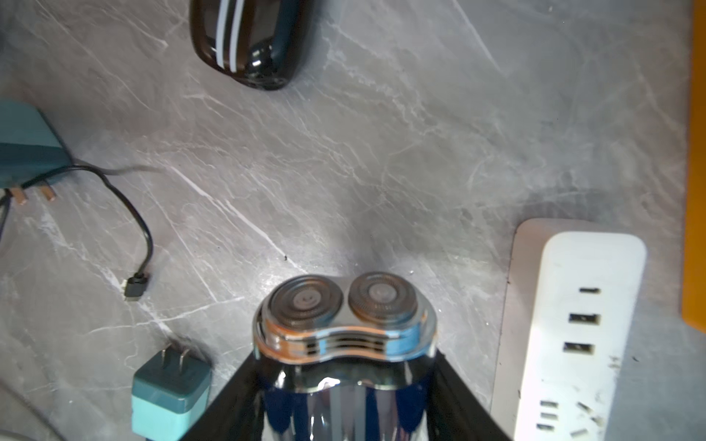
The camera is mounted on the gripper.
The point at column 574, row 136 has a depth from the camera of 0.123 meters.
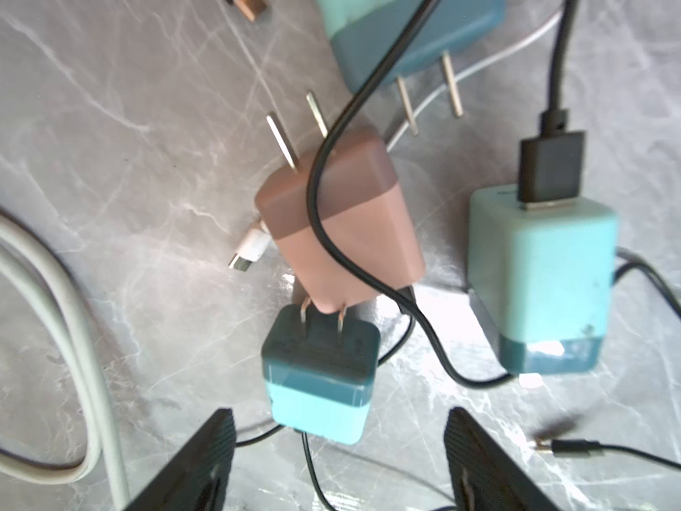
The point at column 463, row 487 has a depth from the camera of 0.090 meters.
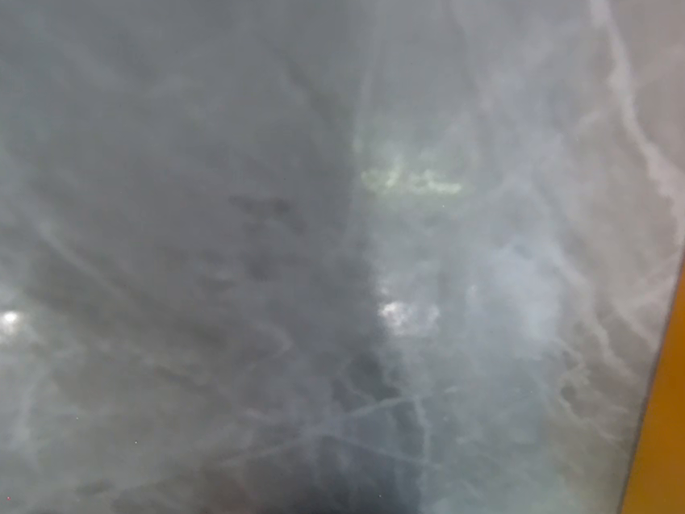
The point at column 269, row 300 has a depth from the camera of 0.069 meters.
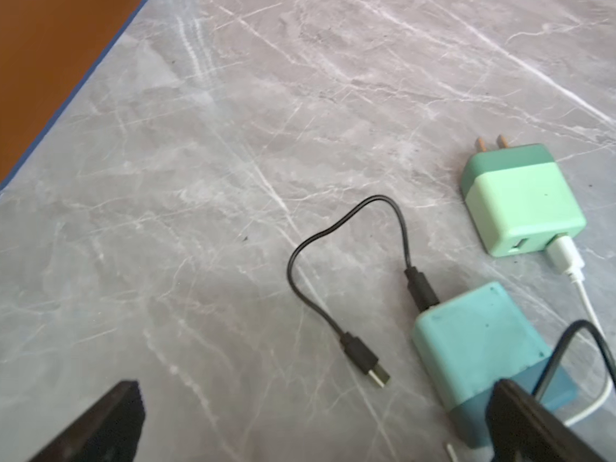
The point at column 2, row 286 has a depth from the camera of 0.203 meters.
